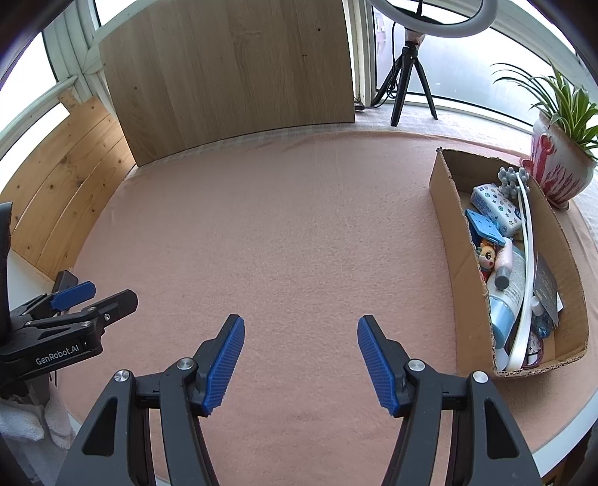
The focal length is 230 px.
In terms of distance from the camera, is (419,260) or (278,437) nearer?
(278,437)

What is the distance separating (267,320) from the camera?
214mm

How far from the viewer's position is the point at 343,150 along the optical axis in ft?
1.115

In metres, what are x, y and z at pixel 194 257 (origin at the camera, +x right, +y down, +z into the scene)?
(-0.132, -0.003, 0.269)

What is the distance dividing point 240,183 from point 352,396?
31.4 centimetres

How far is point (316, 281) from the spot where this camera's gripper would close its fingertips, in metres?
0.102

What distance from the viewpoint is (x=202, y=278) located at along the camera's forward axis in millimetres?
250

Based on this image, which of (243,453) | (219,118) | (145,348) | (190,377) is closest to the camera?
(190,377)

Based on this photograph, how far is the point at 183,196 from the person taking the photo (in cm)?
34.3

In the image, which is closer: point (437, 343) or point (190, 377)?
point (190, 377)

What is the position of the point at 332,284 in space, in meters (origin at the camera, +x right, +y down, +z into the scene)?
(0.032, 0.024, 0.224)

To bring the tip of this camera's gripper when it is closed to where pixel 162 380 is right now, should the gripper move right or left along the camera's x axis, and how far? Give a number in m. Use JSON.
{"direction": "left", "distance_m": 0.049}

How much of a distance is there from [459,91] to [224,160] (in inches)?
25.40

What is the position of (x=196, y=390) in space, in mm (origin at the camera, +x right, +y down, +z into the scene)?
(-35, 44, 64)

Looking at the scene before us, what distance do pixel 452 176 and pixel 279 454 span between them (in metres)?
0.372

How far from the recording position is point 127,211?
1.188 feet

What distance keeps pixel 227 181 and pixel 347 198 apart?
18.9 centimetres

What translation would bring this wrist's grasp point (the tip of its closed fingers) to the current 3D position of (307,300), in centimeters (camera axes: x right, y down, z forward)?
(0.6, 0.2, 9.0)

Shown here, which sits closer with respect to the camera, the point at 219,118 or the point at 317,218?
the point at 317,218

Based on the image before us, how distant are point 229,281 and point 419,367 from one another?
0.211 m

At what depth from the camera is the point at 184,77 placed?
1.047 ft

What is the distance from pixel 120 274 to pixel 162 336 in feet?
0.487

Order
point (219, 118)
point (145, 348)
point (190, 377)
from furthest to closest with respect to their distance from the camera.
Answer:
point (219, 118), point (145, 348), point (190, 377)

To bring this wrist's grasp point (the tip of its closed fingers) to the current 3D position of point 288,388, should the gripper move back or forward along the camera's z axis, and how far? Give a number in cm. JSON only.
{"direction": "forward", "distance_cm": 4.8}

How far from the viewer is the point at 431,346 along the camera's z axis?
0.175 metres

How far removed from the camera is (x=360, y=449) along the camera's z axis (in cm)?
13.9

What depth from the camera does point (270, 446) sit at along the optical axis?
15.0cm
